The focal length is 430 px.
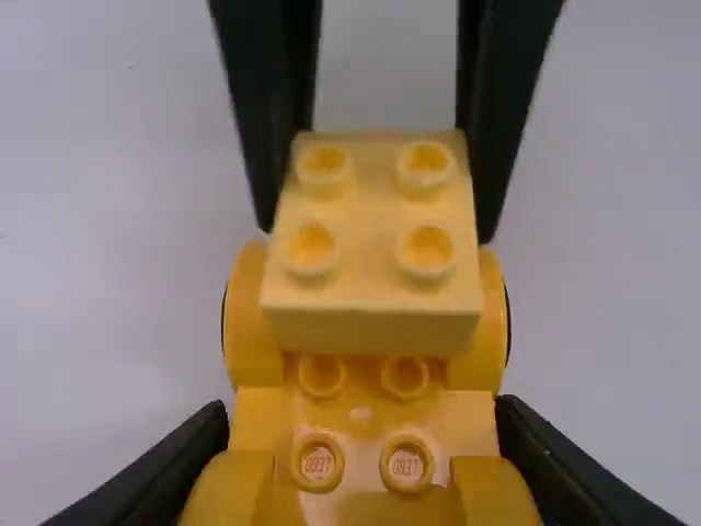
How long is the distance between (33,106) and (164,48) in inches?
2.21

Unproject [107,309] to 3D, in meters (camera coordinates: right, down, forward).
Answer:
(-0.071, 0.012, 0.120)

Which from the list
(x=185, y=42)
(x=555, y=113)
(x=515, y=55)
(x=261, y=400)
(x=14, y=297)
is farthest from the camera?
(x=185, y=42)

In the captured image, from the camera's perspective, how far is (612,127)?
0.15 meters

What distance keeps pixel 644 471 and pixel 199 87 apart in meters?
0.19

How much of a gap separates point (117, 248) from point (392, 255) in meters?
0.10

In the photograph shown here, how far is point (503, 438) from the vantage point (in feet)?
0.29

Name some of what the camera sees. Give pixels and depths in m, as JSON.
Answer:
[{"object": "paler yellow block", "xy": [371, 235], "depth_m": 0.069}]

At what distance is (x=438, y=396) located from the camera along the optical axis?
8.6 centimetres

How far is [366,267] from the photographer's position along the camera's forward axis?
0.07 m

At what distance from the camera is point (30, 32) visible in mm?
189

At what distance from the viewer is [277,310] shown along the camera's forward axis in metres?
0.07

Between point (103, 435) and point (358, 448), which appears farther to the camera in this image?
point (103, 435)

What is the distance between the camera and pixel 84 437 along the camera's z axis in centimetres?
10.2

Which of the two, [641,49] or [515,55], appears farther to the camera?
[641,49]

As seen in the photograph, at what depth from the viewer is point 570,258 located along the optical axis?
126 mm

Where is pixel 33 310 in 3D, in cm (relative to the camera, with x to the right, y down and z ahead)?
(-9.2, 1.2, 12.0)

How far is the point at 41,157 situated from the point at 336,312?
5.75 inches
